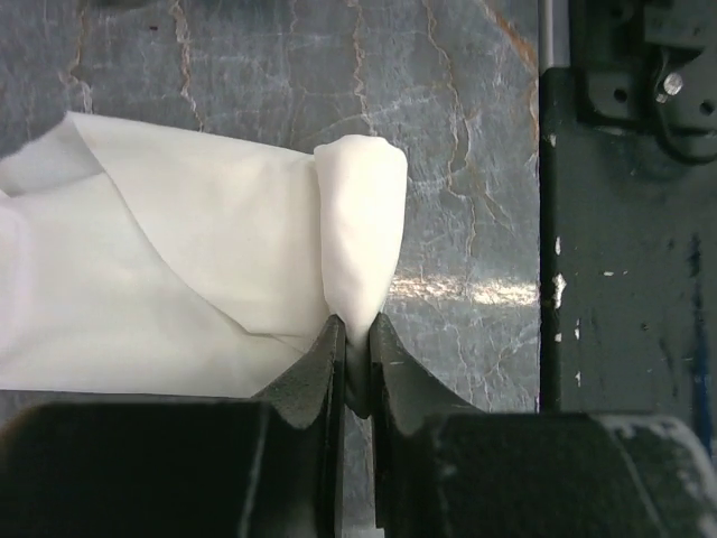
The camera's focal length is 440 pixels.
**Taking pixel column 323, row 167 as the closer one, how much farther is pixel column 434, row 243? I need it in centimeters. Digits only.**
2.4

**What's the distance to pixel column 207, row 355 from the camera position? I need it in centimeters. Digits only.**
14.7

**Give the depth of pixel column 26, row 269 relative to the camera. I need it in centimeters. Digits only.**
13.9

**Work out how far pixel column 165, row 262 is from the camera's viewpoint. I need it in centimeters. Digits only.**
14.9

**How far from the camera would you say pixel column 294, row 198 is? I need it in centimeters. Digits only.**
15.6

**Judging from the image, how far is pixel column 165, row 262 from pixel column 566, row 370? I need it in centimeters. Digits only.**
15.1

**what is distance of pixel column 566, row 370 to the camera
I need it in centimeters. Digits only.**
16.6

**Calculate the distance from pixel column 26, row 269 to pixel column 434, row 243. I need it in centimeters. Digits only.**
13.9

